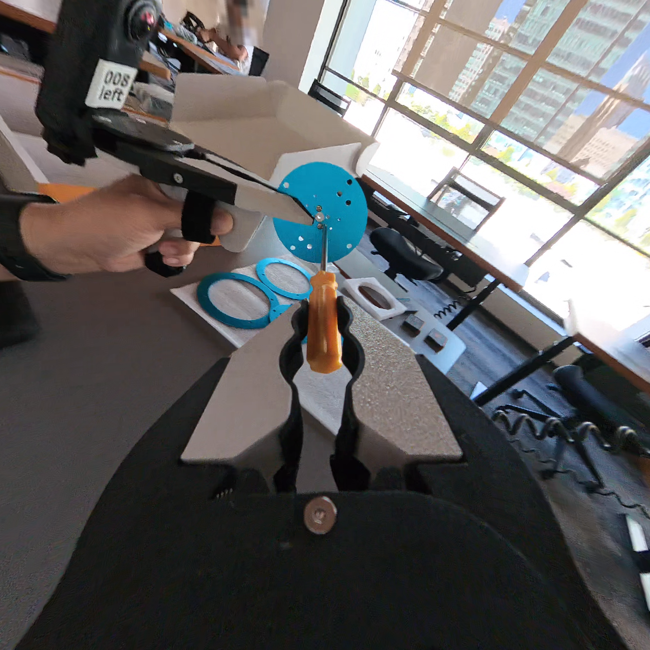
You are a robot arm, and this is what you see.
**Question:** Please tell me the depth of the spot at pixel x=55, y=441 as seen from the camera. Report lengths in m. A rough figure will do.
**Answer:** The depth is 0.21 m.

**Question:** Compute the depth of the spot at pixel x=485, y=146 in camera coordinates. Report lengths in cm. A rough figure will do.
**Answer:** Somewhere near 290 cm.

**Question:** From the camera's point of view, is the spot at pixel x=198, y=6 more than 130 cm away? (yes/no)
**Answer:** Yes

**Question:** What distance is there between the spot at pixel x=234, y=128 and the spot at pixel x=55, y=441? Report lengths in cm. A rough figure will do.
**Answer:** 71 cm

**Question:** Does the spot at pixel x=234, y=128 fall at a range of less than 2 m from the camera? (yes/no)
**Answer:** Yes

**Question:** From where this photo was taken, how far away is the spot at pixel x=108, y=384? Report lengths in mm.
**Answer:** Roughly 250 mm from the viewpoint.

